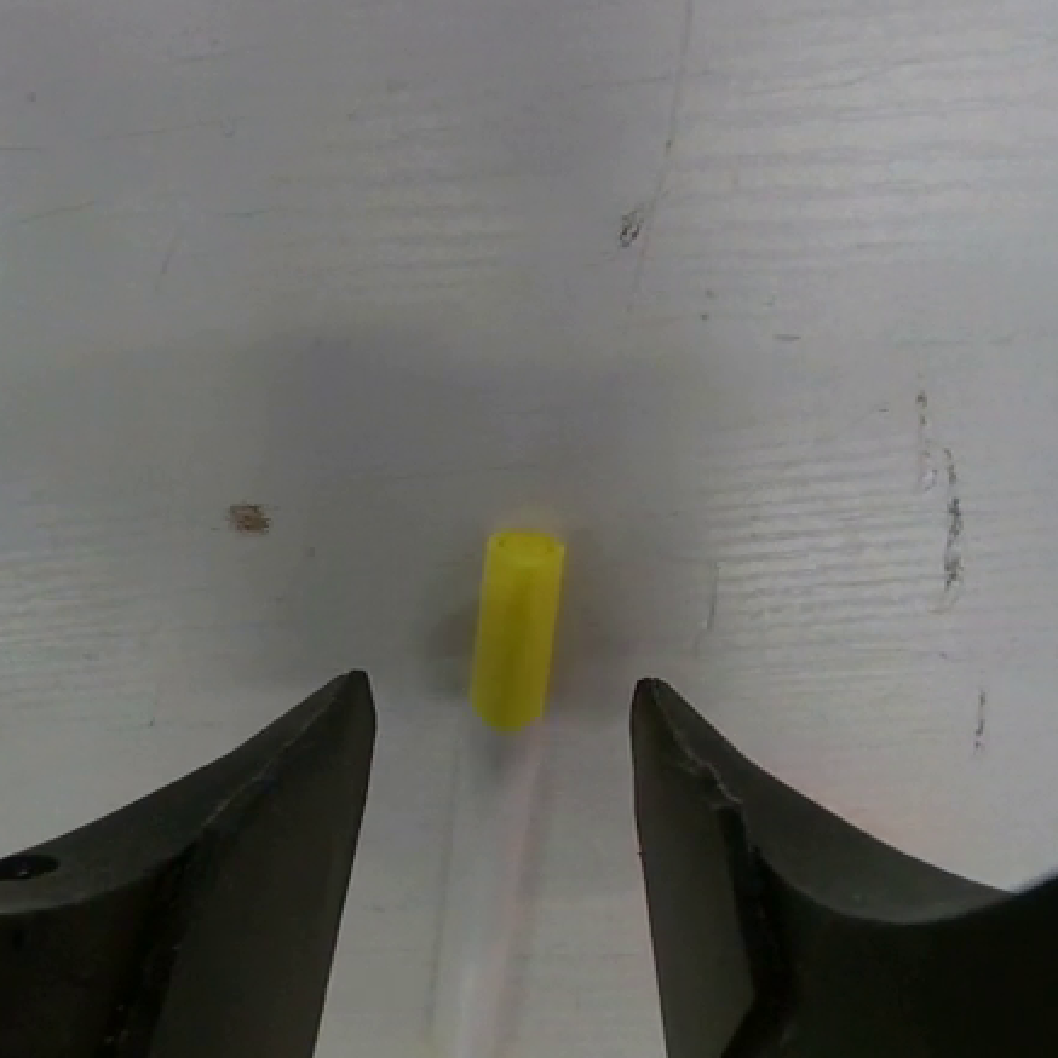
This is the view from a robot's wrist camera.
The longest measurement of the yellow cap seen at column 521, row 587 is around 34 mm.
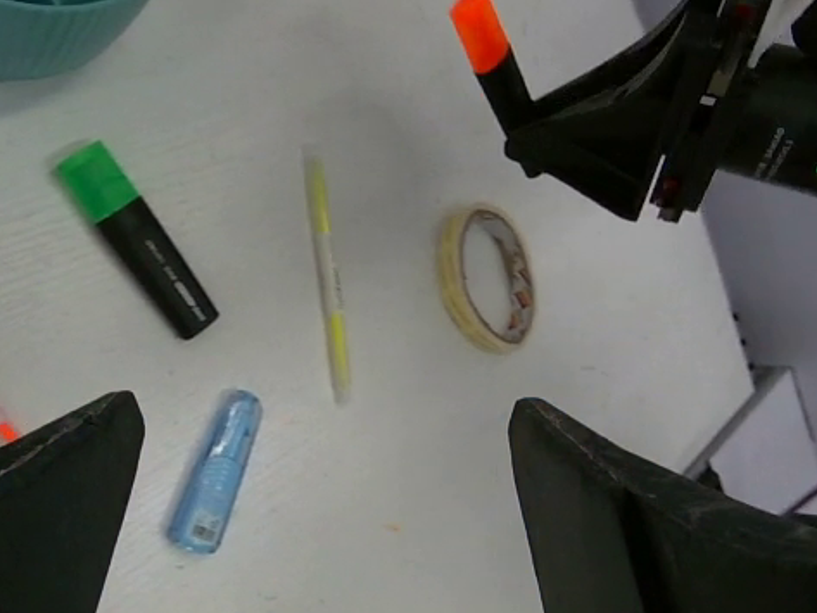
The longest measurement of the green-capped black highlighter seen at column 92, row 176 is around 103 mm.
